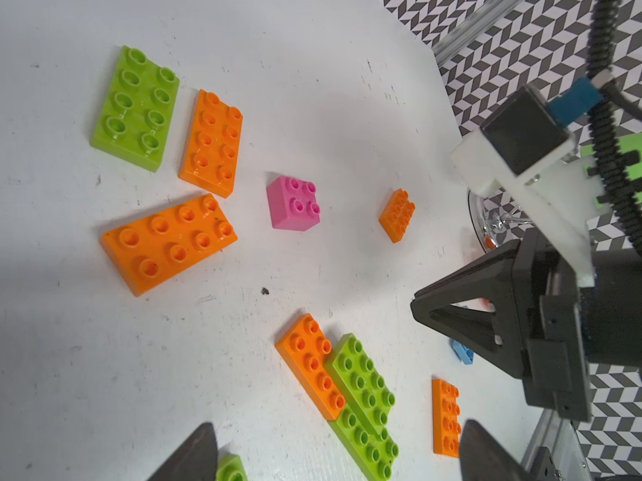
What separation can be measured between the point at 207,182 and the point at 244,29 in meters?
0.162

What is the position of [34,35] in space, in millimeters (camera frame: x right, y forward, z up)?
(-145, 164, 97)

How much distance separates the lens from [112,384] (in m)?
0.141

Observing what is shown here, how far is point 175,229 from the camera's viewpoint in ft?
0.569

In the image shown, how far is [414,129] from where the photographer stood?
1.595 feet

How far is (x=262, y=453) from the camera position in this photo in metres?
0.177

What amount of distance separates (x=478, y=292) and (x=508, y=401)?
34.4 cm

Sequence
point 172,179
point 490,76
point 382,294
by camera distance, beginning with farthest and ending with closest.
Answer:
point 490,76 → point 382,294 → point 172,179

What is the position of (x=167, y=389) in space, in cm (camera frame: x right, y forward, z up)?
(-7.7, 15.5, -7.0)

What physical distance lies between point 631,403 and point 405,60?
696 mm

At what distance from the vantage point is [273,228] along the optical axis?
235 millimetres

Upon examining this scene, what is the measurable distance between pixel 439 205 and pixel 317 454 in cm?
36.7

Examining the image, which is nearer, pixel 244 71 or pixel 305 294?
pixel 305 294

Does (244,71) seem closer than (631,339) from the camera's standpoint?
No

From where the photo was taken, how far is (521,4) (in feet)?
2.085

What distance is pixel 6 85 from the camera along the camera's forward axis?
0.150 meters

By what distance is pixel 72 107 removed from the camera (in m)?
0.166

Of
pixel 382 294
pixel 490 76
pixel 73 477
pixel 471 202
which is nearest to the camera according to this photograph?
pixel 73 477

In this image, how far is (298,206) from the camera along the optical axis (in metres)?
0.230

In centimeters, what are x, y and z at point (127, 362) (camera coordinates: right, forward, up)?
(-9.2, 14.7, -5.4)

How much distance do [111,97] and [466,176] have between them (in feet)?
0.639

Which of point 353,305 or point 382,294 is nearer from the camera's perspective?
point 353,305

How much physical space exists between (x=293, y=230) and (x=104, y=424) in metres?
0.158
